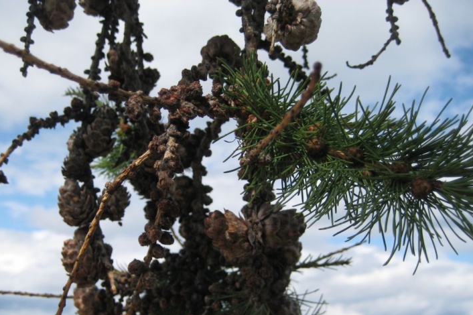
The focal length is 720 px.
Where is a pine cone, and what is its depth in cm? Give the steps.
Position in the image: (284, 234)
Edges: (280, 210), (289, 265)
Size in the image = sqrt((289 - 280)^2 + (265 - 210)^2) = 56 px
True size: about 2.8 cm
Depth = focal length * true size / size in the image = 720 * 2.8 / 56 = 36.0 cm
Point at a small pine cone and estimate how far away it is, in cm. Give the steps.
Position in the image: (90, 259)
Edges: (74, 232), (98, 279)
Size in the image = sqrt((98 - 74)^2 + (279 - 232)^2) = 53 px
True size: about 2.8 cm
Depth = focal length * true size / size in the image = 720 * 2.8 / 53 = 38.0 cm
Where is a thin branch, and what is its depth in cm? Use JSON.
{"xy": [89, 236], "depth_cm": 29.6}
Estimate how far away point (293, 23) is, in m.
0.352
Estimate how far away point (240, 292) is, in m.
0.393
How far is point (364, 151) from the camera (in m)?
0.324
